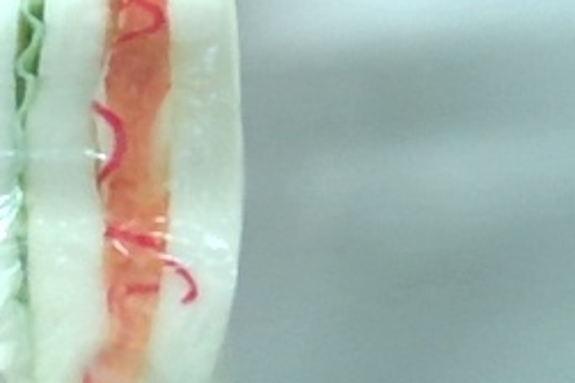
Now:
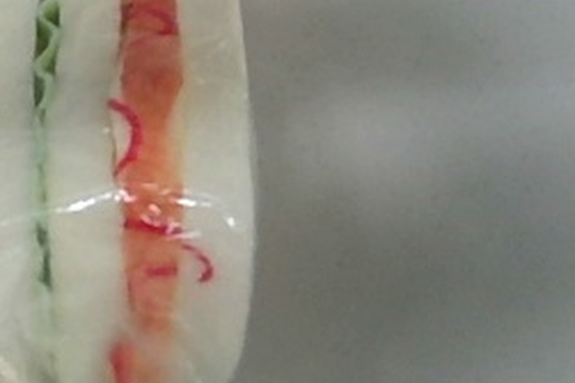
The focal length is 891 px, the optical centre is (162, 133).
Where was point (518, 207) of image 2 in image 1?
out of view
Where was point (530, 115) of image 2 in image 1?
out of view
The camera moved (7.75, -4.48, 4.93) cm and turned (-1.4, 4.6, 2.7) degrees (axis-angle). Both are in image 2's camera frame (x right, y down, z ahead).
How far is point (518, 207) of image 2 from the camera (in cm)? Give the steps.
In image 1: out of view, so can't triangulate
Estimated depth: about 21.3 cm
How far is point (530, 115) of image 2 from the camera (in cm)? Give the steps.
In image 1: out of view, so can't triangulate
Estimated depth: about 20.7 cm
